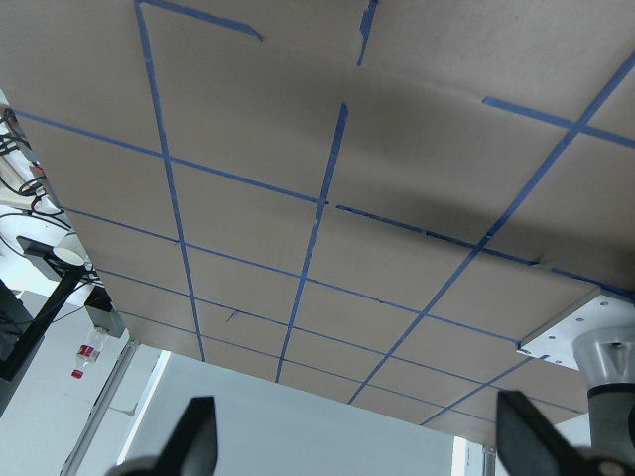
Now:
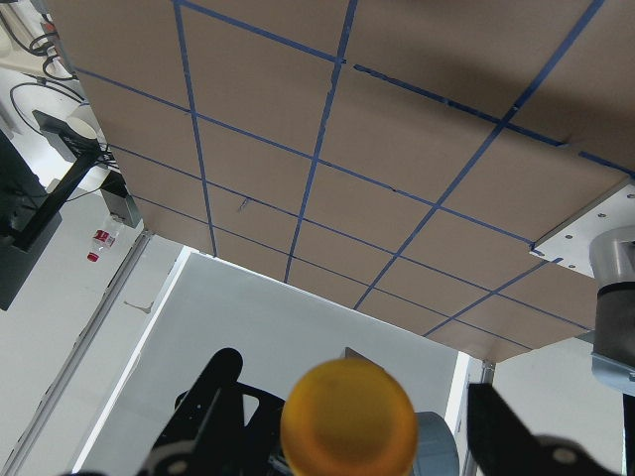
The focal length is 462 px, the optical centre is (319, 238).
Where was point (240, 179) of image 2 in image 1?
[229, 296]
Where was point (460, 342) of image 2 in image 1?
[457, 429]
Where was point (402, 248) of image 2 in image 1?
[393, 349]
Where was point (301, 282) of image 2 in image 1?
[292, 381]
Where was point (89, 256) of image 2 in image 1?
[74, 373]
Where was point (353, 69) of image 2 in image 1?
[336, 209]
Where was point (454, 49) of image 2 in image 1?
[428, 192]
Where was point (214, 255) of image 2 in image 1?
[202, 360]
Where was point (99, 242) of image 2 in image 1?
[84, 357]
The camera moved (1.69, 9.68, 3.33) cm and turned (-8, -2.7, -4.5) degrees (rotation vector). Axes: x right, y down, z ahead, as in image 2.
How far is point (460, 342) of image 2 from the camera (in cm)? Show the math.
In image 1: (457, 429)
Lens distortion: small
Corrected for the turn = (457, 429) rotated by (8, 2.7, 4.5) degrees = (461, 370)
Shift in y = 370 − 342 = 28 px
Pixels from centre = 370 − 238 = 132 px
Depth = (focal length × move down − pixels from centre × move ahead) ÷ shift = (462 × 9.68 − 132 × 3.33) ÷ 28 = (4472.16 − 439.56) ÷ 28 = 4032.6 ÷ 28 = 144.0 cm
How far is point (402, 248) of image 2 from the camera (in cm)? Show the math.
In image 1: (393, 349)
Lens distortion: small
Corrected for the turn = (393, 349) rotated by (8, 2.7, 4.5) degrees = (407, 289)
Shift in y = 289 − 248 = 41 px
Pixels from centre = 289 − 238 = 51 px
Depth = (focal length × move down − pixels from centre × move ahead) ÷ shift = (462 × 9.68 − 51 × 3.33) ÷ 41 = (4472.16 − 169.83) ÷ 41 = 4302.33 ÷ 41 = 104.9 cm
